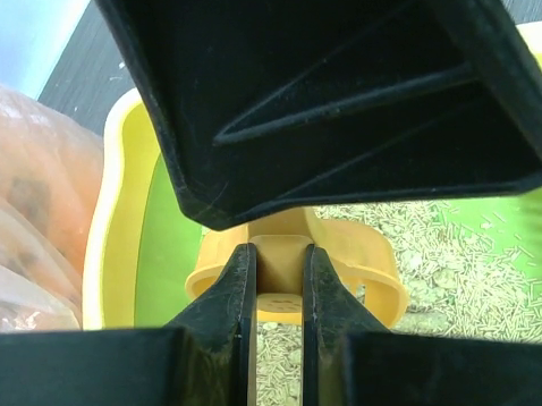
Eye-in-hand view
The z-distance from the camera to pixel column 388, row 134 is 3.0 inches.
Of pixel column 85, row 51 and pixel column 17, row 362, the lower depth value goes to pixel column 17, row 362.
The depth of pixel column 23, row 253 is 9.0 inches.
In the depth comparison of pixel column 261, row 40 and pixel column 268, row 293, the closer one is pixel column 261, row 40.
